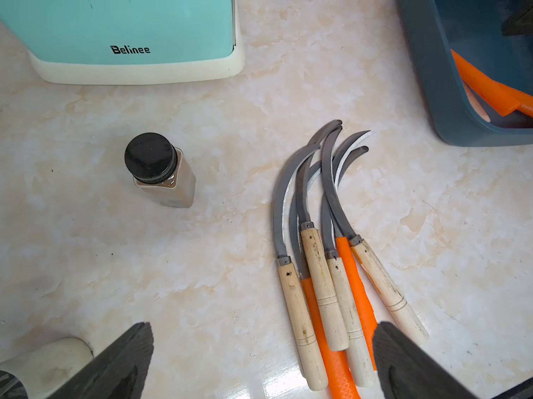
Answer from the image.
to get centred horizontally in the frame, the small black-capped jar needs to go right.
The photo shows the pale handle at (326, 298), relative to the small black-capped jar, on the right.
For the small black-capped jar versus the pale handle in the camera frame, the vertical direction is up.
